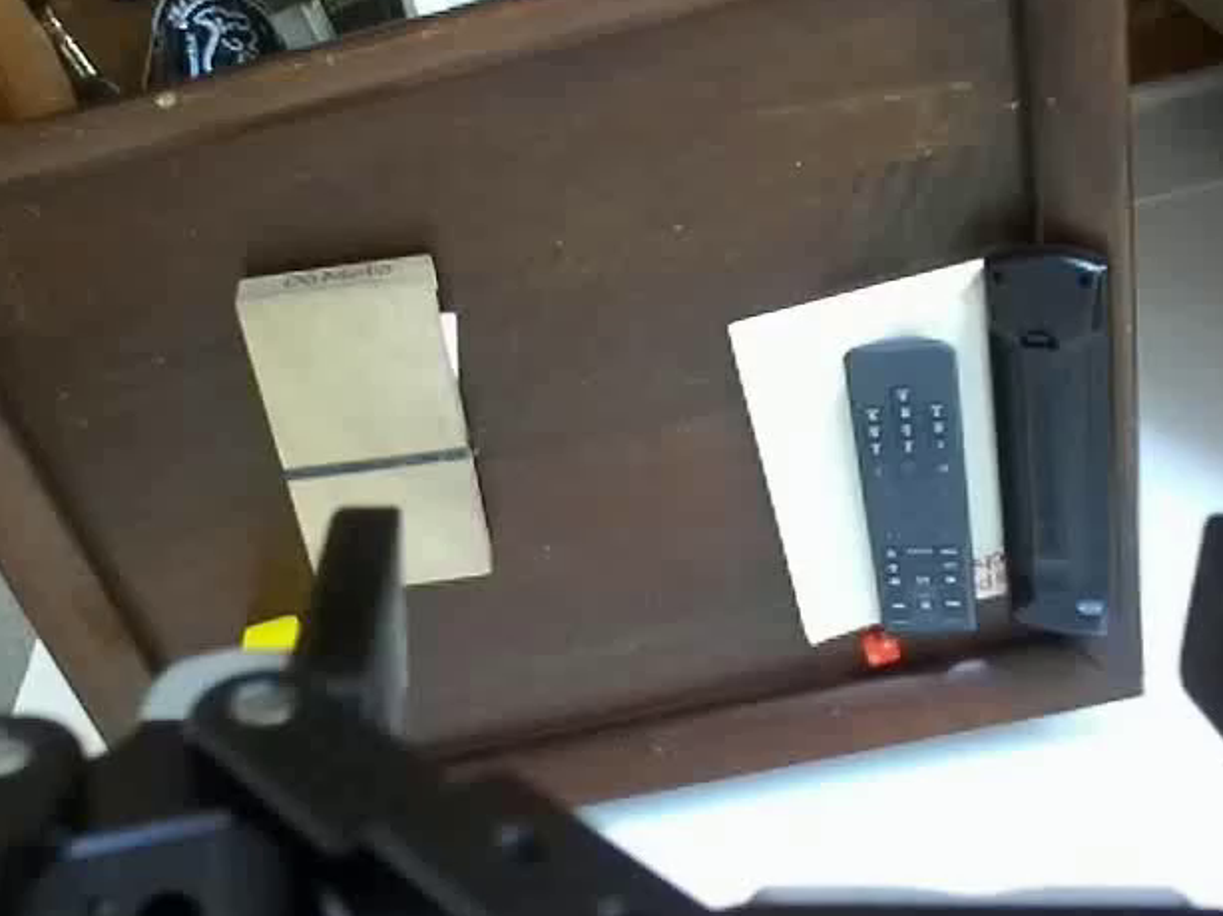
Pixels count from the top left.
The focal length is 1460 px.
- Could you tell me the width of the grey remote at pixel (905, 381)?
(A) 0.044 m
(B) 0.021 m
(C) 0.089 m
- A
- I want to know how far the grey remote at pixel (905, 381) is from the camera.
(A) 0.183 m
(B) 0.272 m
(C) 0.404 m
(D) 0.601 m
- D
